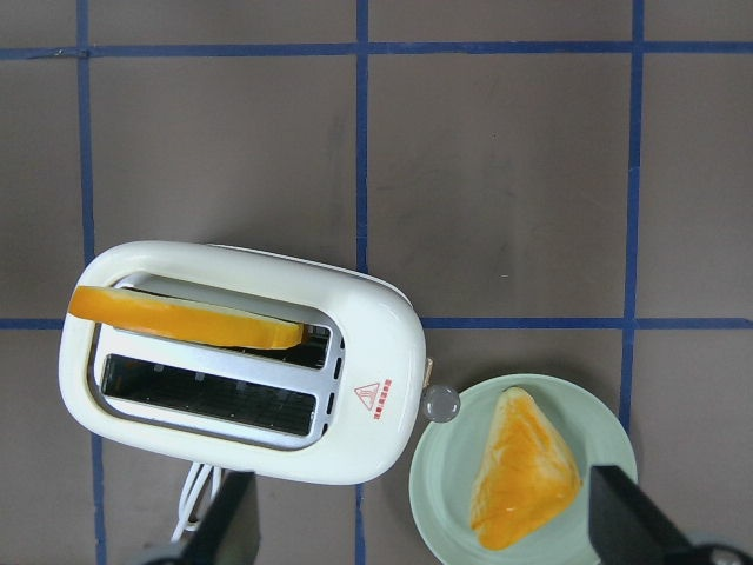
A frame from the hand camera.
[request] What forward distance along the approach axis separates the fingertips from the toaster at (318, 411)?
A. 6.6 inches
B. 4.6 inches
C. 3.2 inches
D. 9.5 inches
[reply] A
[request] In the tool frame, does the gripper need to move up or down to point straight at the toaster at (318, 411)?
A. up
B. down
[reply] B
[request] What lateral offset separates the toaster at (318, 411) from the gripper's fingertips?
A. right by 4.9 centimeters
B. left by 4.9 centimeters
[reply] B
